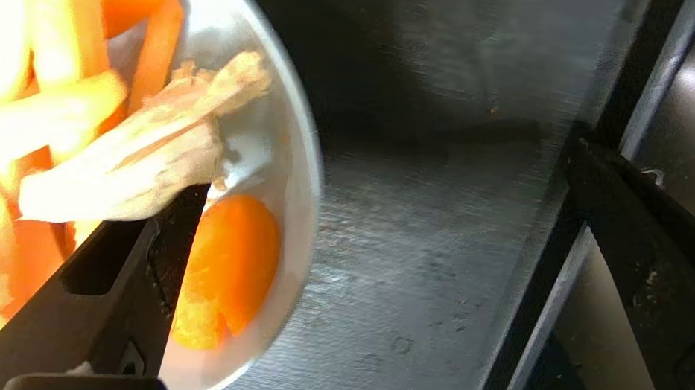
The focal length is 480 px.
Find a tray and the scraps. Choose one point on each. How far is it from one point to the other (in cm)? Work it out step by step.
Tray: at (436, 257), depth ~ 14.5 cm
Scraps: at (229, 265), depth ~ 11.5 cm
Difference across the image ~ 5.5 cm
Depth difference = 14.5 - 11.5 = 3.0 cm
Distance = sqrt(difference across the image**2 + depth difference**2) = sqrt(5.5**2 + 3.0**2) = 6.3 cm
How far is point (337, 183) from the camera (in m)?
0.14
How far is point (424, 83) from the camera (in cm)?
13.0
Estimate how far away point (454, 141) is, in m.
0.13
